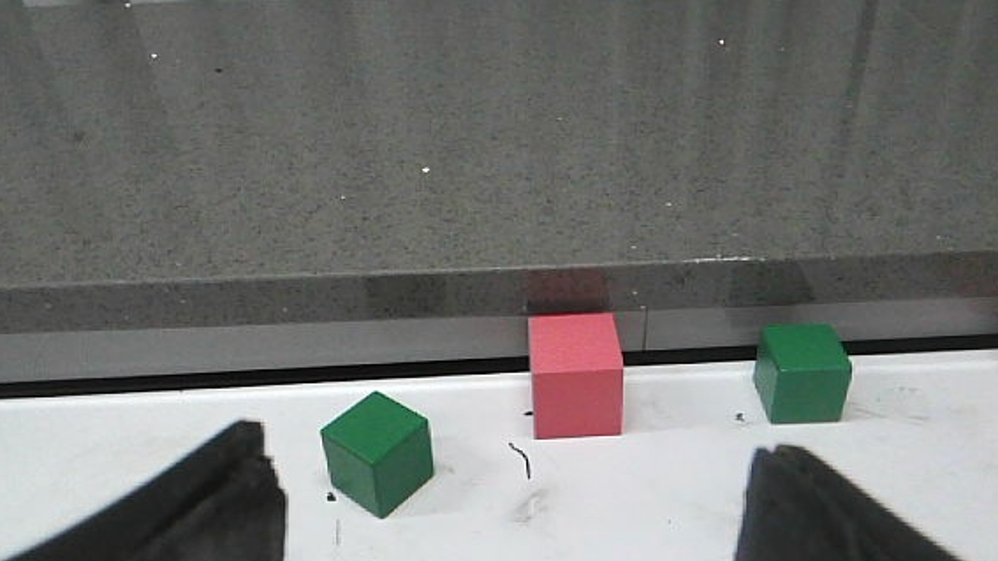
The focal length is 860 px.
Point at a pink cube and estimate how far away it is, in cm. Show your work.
Location: (572, 347)
Endpoints: (574, 316), (579, 435)
Span in the image = √((579 - 574)² + (435 - 316)²) = 119 px
True span ≈ 8.1 cm
Depth = focal length × true span / span in the image = 860 × 8.1 / 119 = 58.5 cm
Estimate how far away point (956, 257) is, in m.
0.59
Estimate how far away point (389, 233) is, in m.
0.63
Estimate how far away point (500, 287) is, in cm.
59.3
